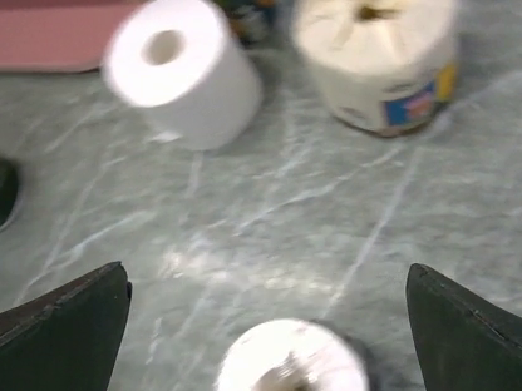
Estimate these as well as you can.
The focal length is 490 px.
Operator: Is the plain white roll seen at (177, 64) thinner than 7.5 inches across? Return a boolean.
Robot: true
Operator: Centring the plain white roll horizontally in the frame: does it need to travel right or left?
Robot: right
